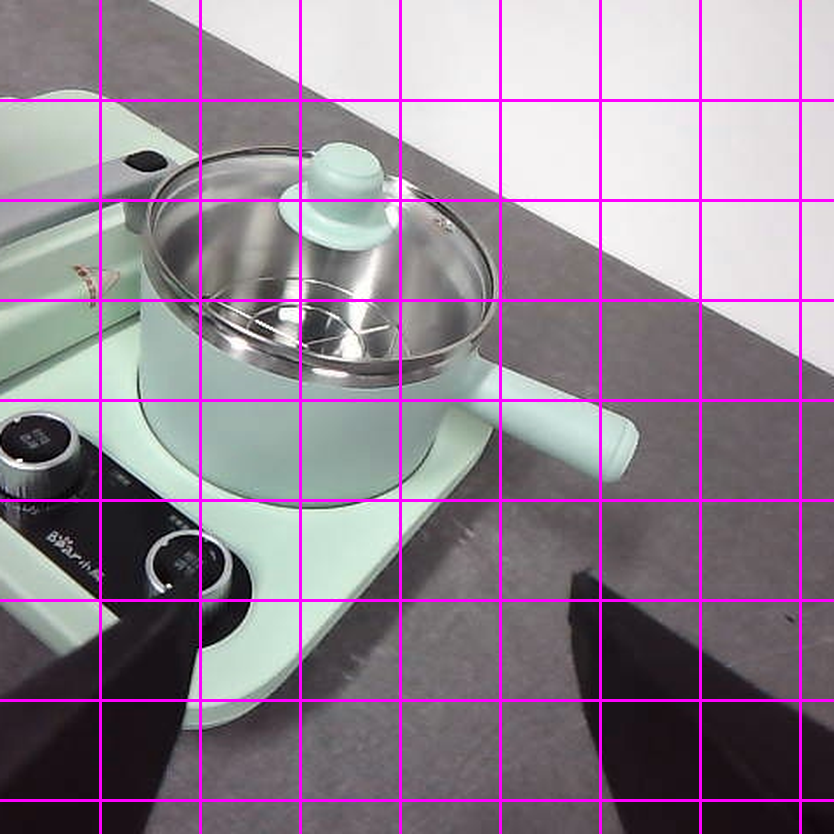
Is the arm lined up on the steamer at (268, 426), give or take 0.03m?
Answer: no
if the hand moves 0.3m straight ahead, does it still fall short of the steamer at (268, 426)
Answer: no
